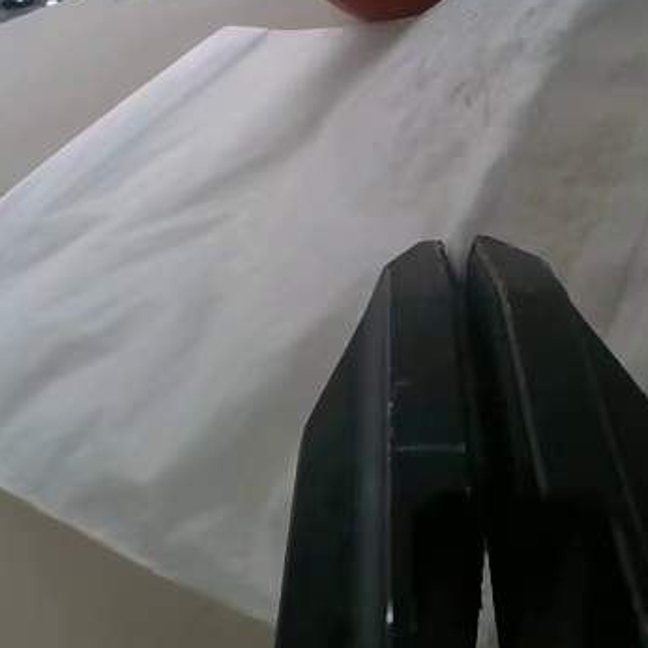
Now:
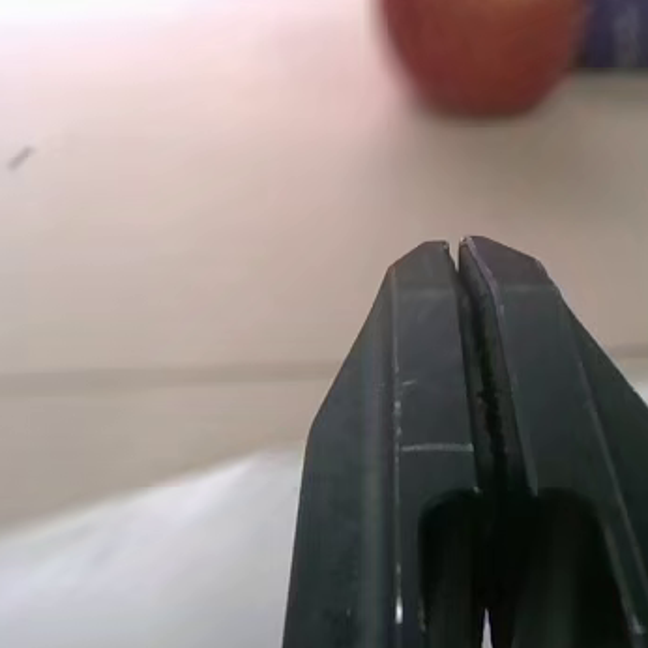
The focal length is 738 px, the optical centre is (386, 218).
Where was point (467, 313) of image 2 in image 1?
on the gripper
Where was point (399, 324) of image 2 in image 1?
on the gripper
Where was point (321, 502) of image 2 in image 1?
on the gripper
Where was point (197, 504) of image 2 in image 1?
[74, 434]
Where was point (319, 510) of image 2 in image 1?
on the gripper
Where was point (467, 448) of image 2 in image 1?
on the gripper
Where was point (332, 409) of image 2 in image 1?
on the gripper
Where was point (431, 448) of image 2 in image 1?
on the gripper
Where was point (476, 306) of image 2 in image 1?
on the gripper
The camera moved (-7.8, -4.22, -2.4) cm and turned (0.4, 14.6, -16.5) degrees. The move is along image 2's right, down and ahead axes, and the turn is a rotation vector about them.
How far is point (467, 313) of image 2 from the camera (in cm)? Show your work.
Match in image 1: it moves with the camera, so can't triangulate
Depth ≈ 8.0 cm
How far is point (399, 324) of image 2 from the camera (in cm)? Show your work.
Match in image 1: it moves with the camera, so can't triangulate
Depth ≈ 7.6 cm
